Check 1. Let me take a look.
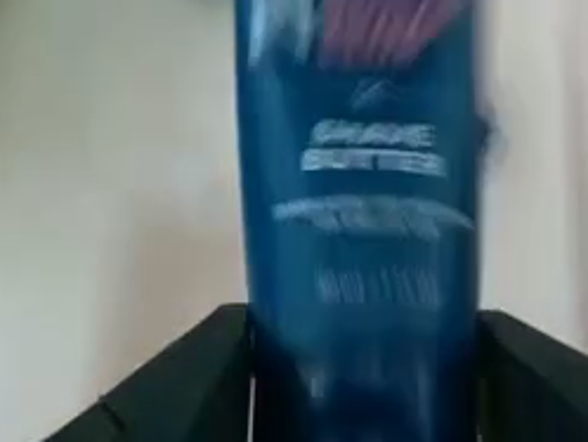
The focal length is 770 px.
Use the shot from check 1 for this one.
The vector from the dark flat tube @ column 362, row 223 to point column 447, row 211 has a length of 0.011 m.
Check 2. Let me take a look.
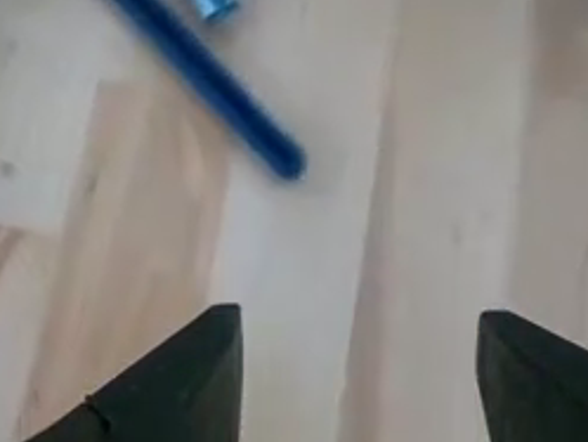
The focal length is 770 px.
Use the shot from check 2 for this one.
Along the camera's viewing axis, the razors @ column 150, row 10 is 0.224 m out.
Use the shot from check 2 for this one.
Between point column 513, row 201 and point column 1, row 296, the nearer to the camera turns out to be point column 1, row 296.
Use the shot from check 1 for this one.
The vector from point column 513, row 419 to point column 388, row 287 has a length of 0.021 m.
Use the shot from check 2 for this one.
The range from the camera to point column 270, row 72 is 0.234 m.
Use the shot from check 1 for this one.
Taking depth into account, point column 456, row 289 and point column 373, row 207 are 0.014 m apart.
